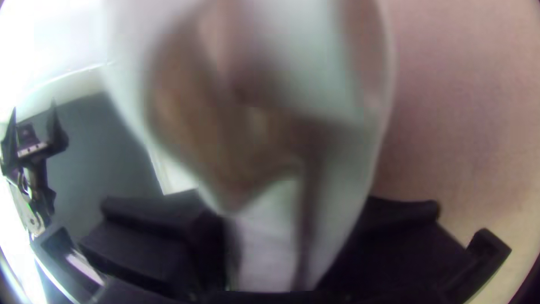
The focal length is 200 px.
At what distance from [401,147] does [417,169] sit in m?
0.01

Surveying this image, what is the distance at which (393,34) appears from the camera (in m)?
0.07

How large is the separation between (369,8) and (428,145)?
0.07m

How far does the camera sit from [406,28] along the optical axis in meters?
0.06

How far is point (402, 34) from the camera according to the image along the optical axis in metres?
0.06

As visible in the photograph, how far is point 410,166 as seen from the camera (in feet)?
0.25

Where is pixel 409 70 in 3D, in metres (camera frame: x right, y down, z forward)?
(0.062, -0.034, 0.065)

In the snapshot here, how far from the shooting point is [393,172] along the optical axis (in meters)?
0.09

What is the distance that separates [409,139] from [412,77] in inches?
1.13

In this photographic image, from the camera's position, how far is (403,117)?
0.07 metres

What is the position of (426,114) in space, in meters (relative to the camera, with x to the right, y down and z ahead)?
(0.069, -0.014, 0.065)

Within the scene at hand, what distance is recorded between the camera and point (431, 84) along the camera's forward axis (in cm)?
5.9

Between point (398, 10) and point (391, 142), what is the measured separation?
0.06 m

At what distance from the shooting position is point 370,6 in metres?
0.06

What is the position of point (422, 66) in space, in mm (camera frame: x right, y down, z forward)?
(66, -34, 59)

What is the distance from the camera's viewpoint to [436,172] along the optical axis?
6.8cm

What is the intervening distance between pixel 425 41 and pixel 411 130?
0.135 ft
